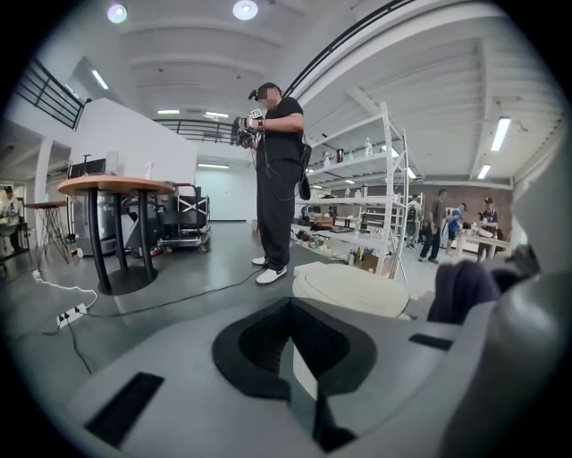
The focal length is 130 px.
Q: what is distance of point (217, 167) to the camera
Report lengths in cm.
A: About 481.9 cm.
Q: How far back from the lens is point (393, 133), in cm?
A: About 113.7 cm.
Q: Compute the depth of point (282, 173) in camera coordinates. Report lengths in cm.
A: About 93.2 cm.
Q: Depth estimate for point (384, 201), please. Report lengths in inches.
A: About 40.9 in.
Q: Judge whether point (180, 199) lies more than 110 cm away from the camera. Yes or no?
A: Yes.
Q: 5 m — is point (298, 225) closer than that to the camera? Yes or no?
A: Yes.
